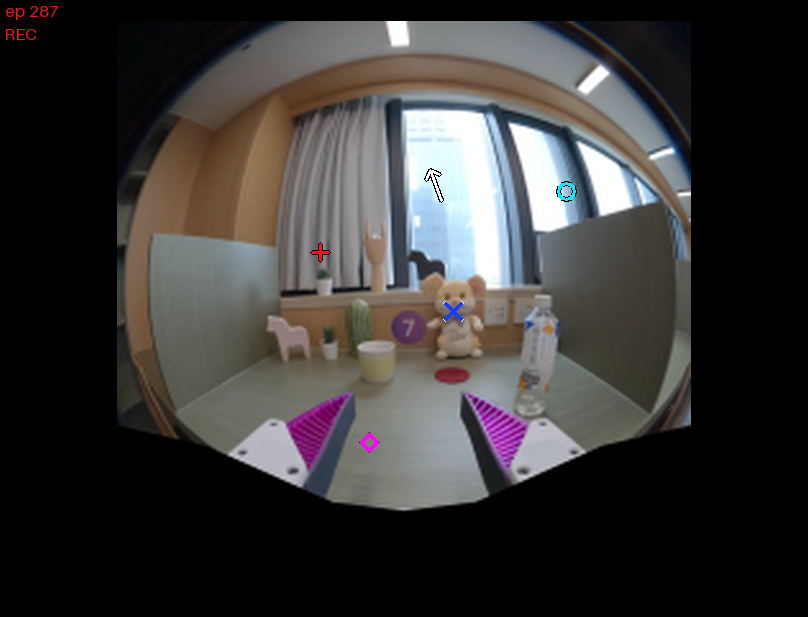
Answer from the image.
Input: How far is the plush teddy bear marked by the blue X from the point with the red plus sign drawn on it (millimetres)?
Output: 723 millimetres
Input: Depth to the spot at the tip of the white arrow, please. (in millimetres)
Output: 1272 millimetres
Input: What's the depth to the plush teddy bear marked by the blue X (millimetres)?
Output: 651 millimetres
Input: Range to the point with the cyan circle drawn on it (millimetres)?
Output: 1218 millimetres
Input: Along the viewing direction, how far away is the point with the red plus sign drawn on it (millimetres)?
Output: 1021 millimetres
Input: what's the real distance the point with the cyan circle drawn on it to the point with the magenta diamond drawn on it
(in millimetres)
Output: 1966 millimetres
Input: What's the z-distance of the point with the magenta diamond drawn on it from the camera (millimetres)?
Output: 303 millimetres
